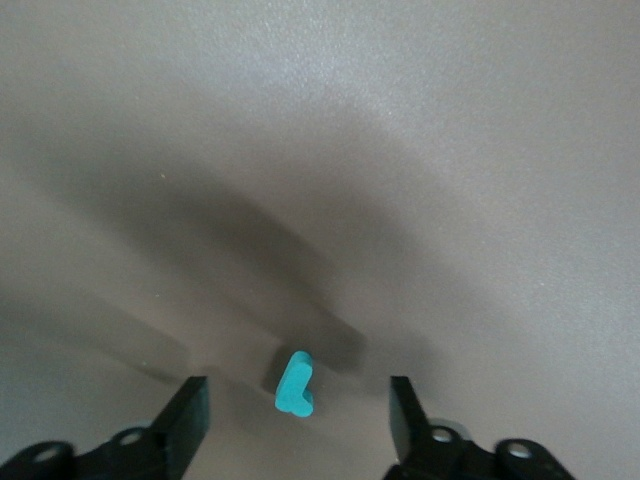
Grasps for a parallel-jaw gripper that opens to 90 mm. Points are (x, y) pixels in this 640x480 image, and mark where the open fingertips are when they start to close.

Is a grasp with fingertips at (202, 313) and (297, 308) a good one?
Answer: No

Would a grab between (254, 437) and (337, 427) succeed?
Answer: No

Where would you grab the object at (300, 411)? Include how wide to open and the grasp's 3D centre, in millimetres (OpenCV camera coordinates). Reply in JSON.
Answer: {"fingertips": [[250, 382], [338, 378]], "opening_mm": 37, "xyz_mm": [-12, 58, 164]}

